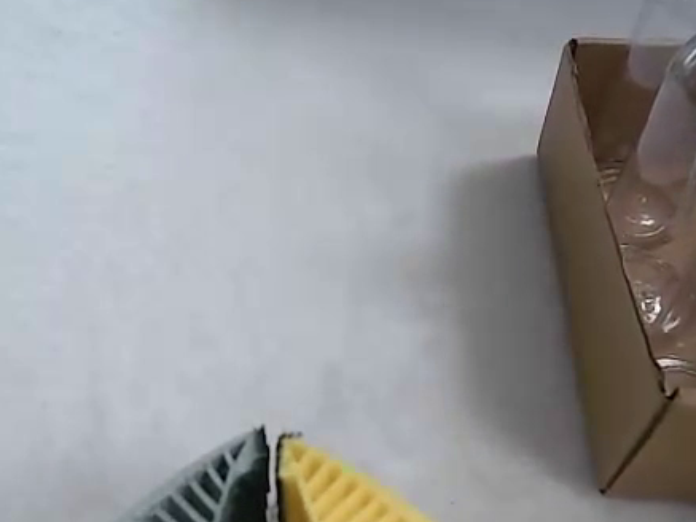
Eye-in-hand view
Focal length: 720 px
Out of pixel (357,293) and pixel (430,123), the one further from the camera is pixel (430,123).
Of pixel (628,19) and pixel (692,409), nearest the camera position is pixel (692,409).
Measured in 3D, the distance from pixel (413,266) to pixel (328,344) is 2.1 in.
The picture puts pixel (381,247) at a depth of 11.8 in.
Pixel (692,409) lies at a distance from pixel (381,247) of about 5.5 in.
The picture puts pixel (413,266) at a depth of 11.5 in.
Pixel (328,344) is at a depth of 10.3 in.
